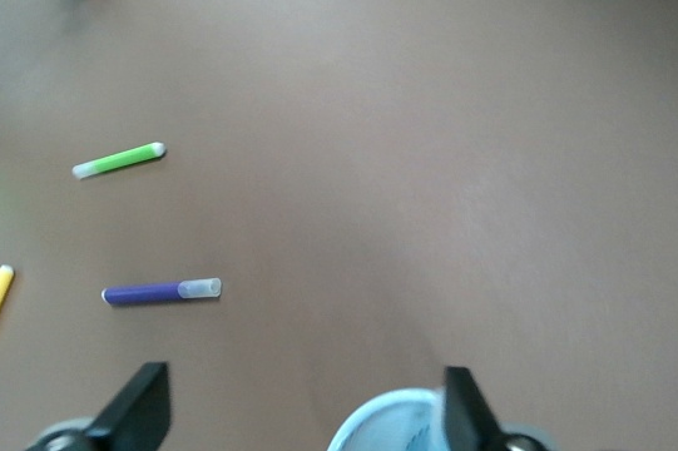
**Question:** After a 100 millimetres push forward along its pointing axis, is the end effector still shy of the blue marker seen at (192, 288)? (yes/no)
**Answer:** Yes.

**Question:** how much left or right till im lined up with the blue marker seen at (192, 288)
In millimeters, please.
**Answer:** left 115

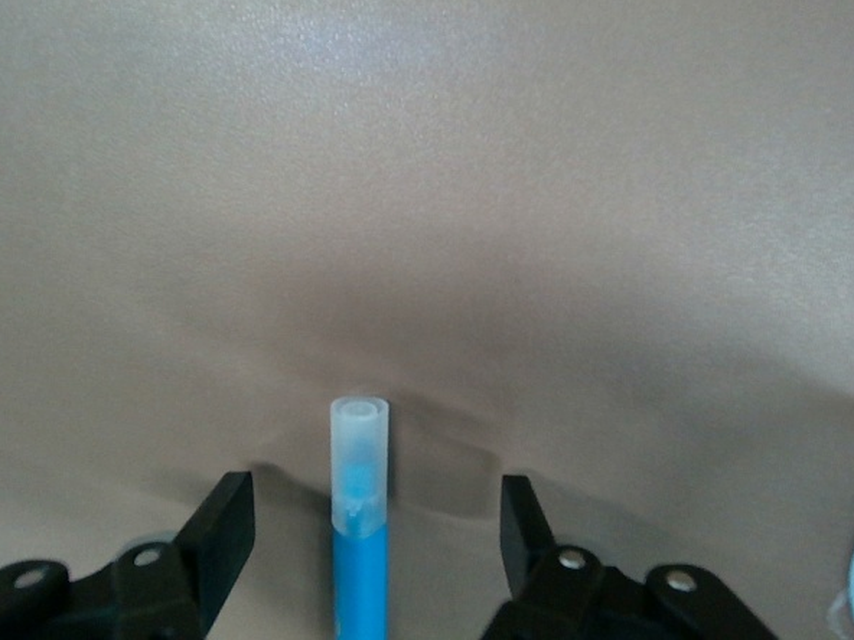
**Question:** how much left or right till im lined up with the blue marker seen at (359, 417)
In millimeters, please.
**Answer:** left 5

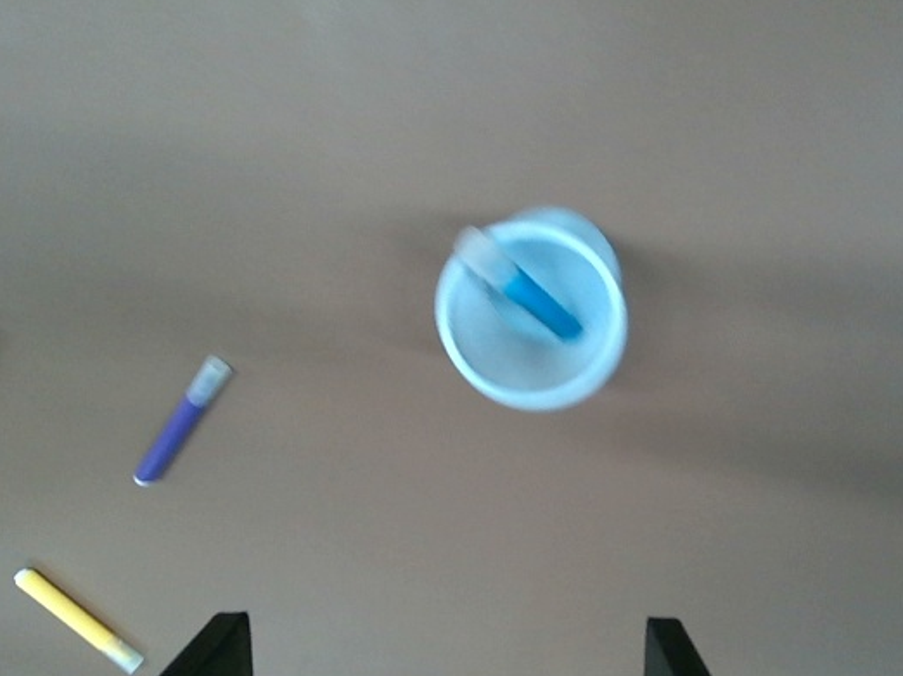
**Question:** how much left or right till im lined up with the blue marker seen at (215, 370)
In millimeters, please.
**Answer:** left 185

